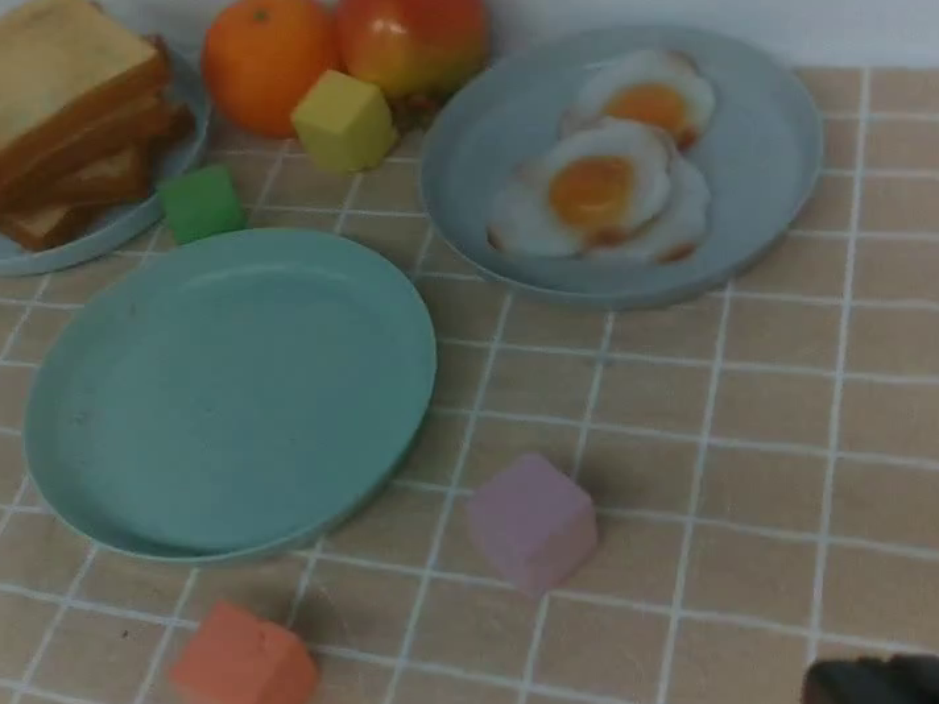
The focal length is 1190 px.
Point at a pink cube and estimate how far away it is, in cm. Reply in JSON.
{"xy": [529, 510], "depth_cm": 43.7}
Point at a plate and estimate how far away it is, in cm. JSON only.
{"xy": [230, 396], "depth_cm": 53.9}
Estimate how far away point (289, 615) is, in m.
0.47
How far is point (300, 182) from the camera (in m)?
0.62
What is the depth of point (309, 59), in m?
0.60
